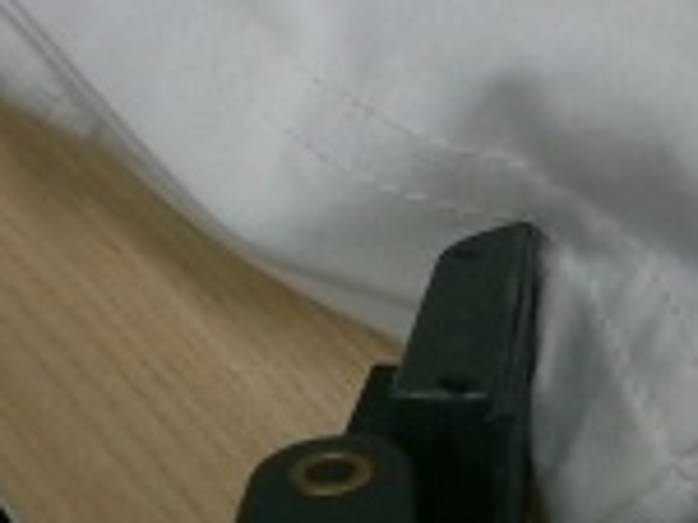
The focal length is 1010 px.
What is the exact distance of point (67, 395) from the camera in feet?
0.41

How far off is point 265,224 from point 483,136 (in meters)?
0.02

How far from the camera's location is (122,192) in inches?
5.31

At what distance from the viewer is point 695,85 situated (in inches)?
3.47

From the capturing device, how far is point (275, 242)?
3.96 inches

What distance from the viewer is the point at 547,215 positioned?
0.10 metres

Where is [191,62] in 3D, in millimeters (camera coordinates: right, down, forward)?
(-15, -20, 109)

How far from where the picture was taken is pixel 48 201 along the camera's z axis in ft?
0.45

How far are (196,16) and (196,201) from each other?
0.02 metres

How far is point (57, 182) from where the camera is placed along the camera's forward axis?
138 mm

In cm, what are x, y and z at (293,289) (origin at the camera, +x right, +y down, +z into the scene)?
(-0.5, 0.3, 10.8)

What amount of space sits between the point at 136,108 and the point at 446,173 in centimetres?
3.2

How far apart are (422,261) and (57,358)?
50 mm

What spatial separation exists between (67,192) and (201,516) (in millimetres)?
47

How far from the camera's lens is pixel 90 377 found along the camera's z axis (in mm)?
125

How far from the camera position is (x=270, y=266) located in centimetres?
10.4

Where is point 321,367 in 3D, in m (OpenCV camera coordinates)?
(-0.002, 0.012, 0.113)
